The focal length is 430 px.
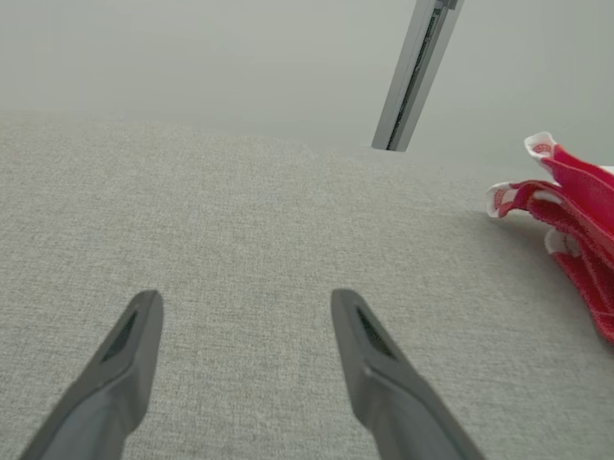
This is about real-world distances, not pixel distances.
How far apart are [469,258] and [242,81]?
1.764ft

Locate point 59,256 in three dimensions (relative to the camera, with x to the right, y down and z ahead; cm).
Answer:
(-13.2, 1.4, 21.4)

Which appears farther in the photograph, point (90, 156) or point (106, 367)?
point (90, 156)

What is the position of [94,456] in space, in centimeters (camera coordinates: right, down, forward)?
(-3.2, 3.5, 6.1)

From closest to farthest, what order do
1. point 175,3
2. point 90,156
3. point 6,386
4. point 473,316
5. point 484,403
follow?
point 6,386 < point 484,403 < point 473,316 < point 90,156 < point 175,3

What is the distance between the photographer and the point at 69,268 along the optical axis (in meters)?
0.208

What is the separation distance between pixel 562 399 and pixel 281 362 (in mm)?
130

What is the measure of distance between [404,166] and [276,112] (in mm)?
386

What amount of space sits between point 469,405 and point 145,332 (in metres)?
0.159

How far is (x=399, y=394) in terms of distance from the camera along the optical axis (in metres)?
0.075

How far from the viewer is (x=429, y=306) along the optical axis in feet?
0.777

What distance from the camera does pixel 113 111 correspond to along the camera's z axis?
0.715 m

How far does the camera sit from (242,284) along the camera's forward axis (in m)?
0.222

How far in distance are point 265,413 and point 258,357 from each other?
27 mm

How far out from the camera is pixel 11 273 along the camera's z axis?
0.198 metres

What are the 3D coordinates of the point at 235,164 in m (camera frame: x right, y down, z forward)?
(-0.059, -0.053, 0.345)

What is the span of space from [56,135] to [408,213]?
0.963ft

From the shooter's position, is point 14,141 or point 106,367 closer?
point 106,367

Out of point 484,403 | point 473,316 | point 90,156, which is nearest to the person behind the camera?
point 484,403

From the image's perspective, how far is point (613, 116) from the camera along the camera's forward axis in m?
0.793

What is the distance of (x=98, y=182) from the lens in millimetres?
282

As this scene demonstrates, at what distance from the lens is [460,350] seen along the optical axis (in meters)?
0.215

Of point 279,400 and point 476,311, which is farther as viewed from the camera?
point 476,311
